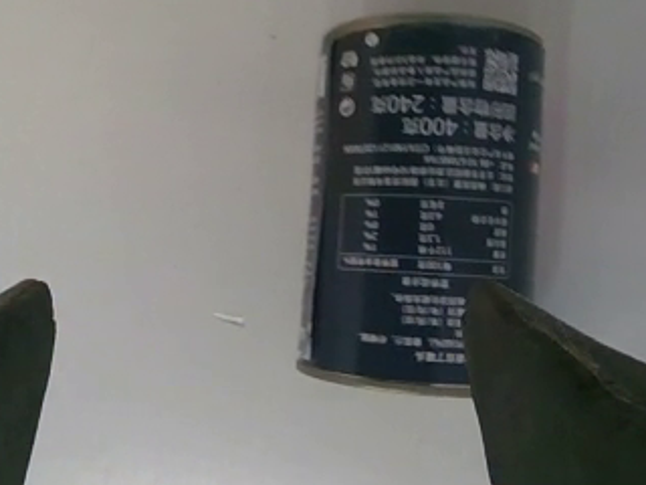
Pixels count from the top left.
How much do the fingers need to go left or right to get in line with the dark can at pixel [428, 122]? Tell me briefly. That's 4.8 centimeters to the right.
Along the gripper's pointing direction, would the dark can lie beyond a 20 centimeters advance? no
